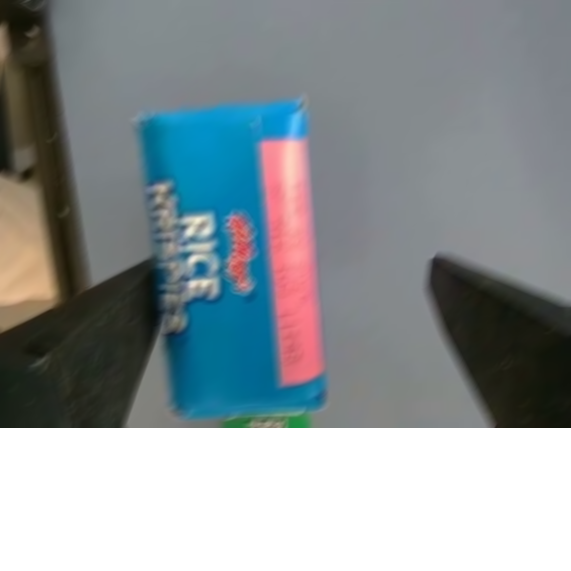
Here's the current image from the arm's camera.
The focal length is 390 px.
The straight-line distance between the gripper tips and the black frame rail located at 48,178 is 0.170 m.
